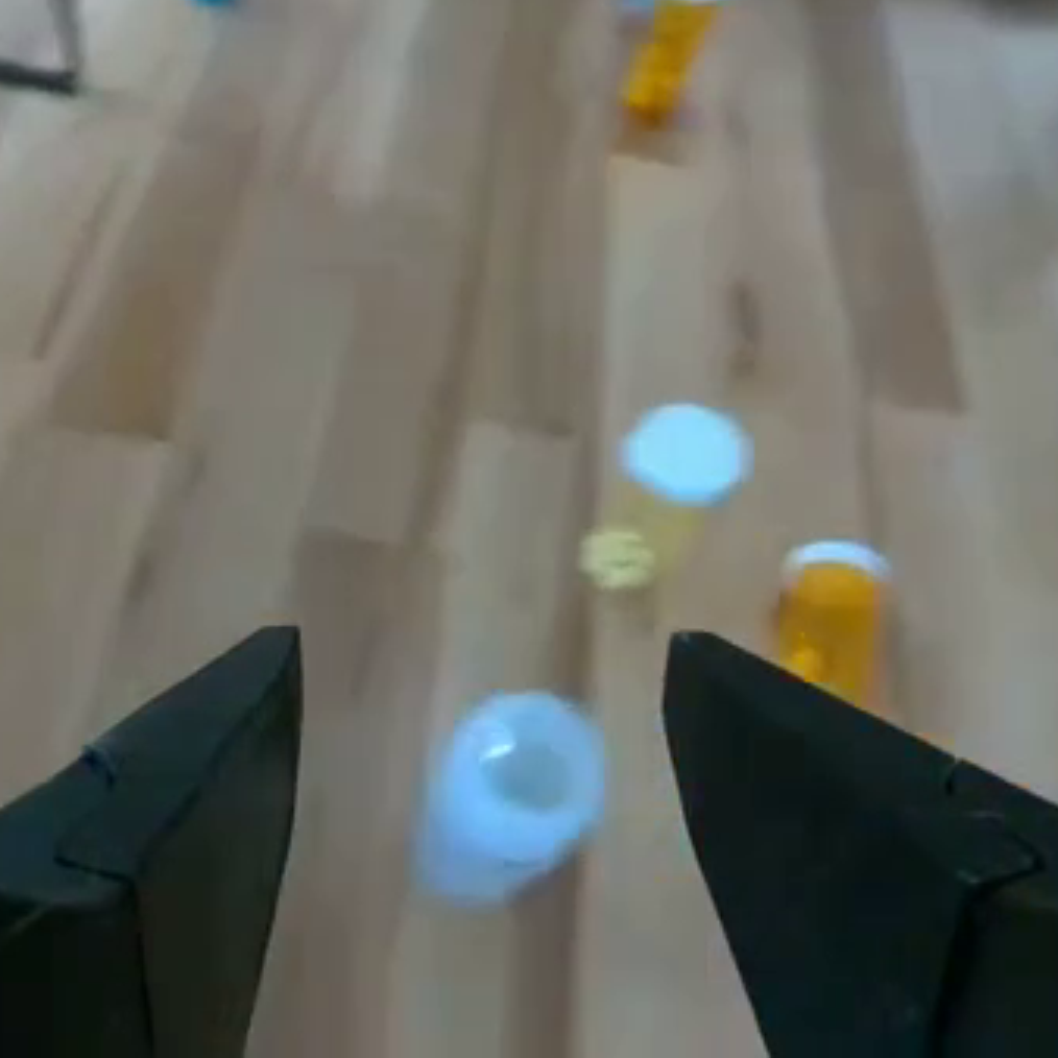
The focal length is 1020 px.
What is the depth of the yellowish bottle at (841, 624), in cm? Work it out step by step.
Real size ≈ 2.9 cm
Edges: (774, 619), (880, 627)
Apparent size = sqrt((880 - 774)^2 + (627 - 619)^2) = 106 px
Depth = focal length * real size / apparent size = 1020 * 2.9 / 106 = 27.9 cm
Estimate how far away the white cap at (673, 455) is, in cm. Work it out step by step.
Real size ≈ 3.1 cm
Edges: (624, 455), (749, 455)
Apparent size = 749 - 624 = 125 px
Depth = focal length * real size / apparent size = 1020 * 3.1 / 125 = 25.3 cm
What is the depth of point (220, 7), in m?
0.416
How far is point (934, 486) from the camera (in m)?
0.337
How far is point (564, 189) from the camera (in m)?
0.388
